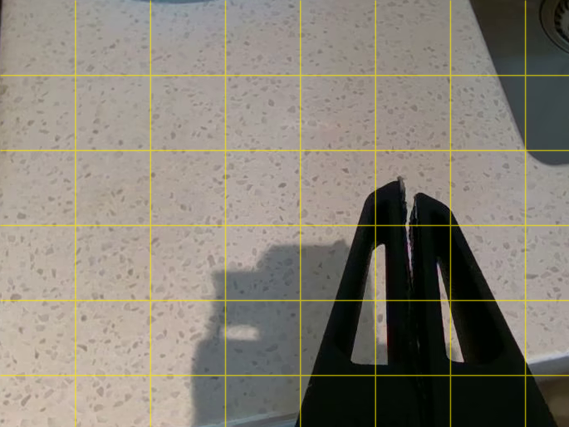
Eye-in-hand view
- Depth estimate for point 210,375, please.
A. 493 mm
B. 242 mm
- B.
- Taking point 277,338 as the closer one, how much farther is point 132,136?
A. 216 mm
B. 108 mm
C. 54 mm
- C.
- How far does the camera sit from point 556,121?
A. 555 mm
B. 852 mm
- A.
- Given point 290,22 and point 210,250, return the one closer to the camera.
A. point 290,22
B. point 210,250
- B.
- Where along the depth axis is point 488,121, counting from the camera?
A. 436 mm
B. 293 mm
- B.
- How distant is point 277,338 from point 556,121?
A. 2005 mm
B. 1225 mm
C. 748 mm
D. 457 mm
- D.
